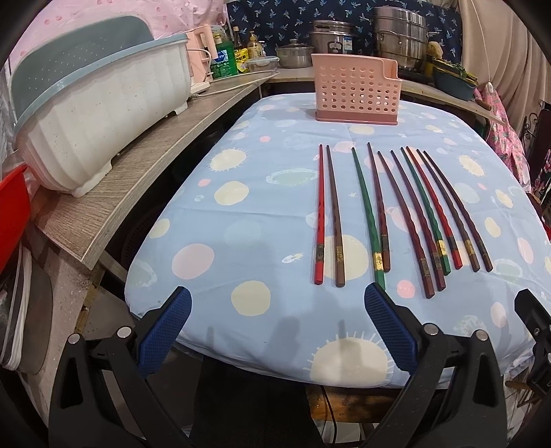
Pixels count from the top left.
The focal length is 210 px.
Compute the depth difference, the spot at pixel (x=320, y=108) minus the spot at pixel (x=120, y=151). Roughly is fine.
73mm
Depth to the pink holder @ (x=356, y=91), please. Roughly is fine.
335mm
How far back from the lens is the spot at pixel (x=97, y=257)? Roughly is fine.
164mm
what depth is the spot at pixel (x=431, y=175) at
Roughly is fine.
253mm
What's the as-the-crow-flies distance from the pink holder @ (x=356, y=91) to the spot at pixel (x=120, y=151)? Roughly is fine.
475mm
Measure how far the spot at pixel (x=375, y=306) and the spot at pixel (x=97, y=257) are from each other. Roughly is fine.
252mm
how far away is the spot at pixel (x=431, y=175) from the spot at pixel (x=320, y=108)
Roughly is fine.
256mm
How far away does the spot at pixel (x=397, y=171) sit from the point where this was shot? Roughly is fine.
266mm
